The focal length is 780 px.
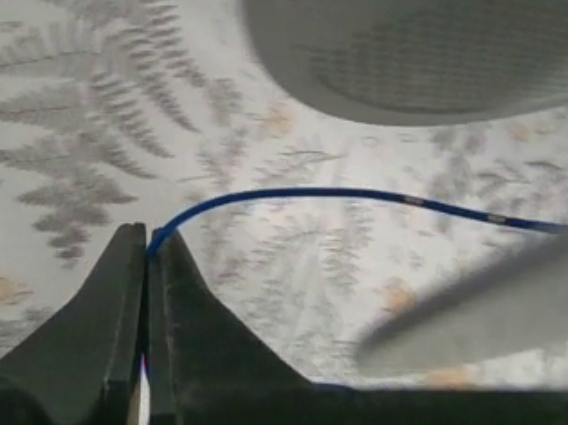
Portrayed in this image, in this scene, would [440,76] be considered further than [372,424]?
Yes

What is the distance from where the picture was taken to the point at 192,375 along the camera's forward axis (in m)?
0.080

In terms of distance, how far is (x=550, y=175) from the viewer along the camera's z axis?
1.497ft

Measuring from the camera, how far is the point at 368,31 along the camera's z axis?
5.81 inches

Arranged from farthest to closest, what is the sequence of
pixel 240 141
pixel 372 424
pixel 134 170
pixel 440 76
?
pixel 240 141, pixel 134 170, pixel 440 76, pixel 372 424

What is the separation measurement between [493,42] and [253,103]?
20.0 cm

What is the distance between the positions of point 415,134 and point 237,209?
11.7 centimetres

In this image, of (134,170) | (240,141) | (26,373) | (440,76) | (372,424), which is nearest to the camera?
(372,424)

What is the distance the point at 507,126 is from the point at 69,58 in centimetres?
25.1

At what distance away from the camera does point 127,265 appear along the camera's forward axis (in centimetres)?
11.9

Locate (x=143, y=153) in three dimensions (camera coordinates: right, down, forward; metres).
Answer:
(-0.058, -0.024, 0.315)

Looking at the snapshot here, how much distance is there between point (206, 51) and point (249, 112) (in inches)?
1.33

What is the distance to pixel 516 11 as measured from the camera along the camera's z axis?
5.95 inches

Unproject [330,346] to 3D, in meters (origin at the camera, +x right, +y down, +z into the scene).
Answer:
(0.018, 0.057, 0.350)

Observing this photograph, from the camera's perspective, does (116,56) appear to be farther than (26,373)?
Yes

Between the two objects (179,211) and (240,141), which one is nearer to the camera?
(179,211)

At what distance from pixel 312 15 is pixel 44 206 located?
179 mm

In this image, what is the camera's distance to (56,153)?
0.293 meters

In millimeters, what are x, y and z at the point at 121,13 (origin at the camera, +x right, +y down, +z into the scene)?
(-70, -85, 321)

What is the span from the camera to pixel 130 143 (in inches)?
12.30

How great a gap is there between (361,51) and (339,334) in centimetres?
21.7

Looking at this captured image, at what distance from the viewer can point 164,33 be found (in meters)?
0.331

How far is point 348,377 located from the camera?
35.2 cm
